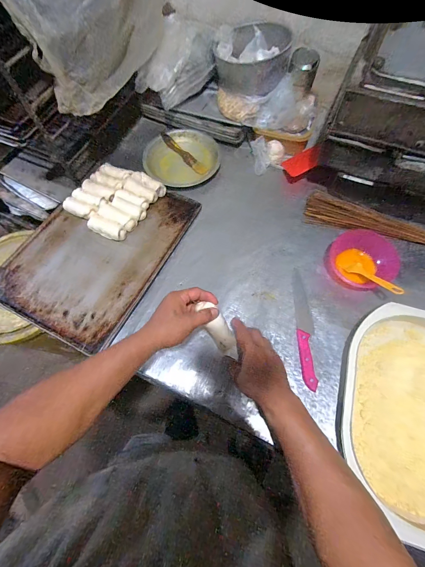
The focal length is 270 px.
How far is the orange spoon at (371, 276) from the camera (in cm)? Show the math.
Edges: (347, 266), (404, 292)
True span across the view ≈ 13.2 cm
Span in pixels = √((404 − 347)² + (292 − 266)²) = 63 px
Distance = focal length × true span / span in pixels = 270 × 13.2 / 63 = 56.6 cm
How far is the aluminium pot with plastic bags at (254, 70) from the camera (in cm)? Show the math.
Edges: (213, 54), (290, 54)
True span across the view ≈ 20.5 cm
Span in pixels = 290 − 213 = 77 px
Distance = focal length × true span / span in pixels = 270 × 20.5 / 77 = 71.9 cm
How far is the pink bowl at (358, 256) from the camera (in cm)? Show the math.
Edges: (324, 260), (400, 260)
True span across the view ≈ 17.0 cm
Span in pixels = 400 − 324 = 76 px
Distance = focal length × true span / span in pixels = 270 × 17.0 / 76 = 60.4 cm
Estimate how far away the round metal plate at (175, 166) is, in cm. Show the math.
Edges: (142, 159), (220, 159)
True span across the view ≈ 22.5 cm
Span in pixels = 220 − 142 = 78 px
Distance = focal length × true span / span in pixels = 270 × 22.5 / 78 = 77.9 cm
